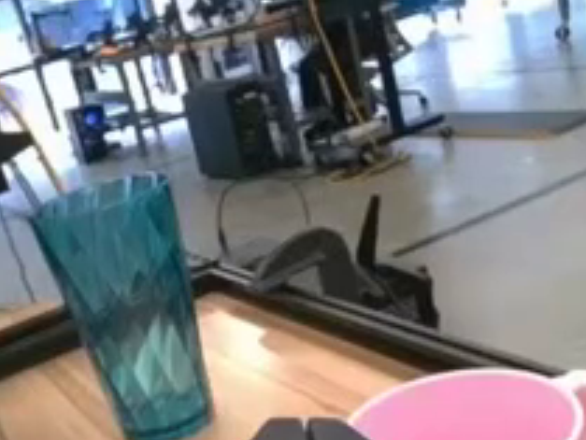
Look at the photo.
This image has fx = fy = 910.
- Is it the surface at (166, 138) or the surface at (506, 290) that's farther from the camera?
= surface at (166, 138)
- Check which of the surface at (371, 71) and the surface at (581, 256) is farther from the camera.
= surface at (371, 71)
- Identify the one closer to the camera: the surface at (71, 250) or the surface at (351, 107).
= surface at (71, 250)
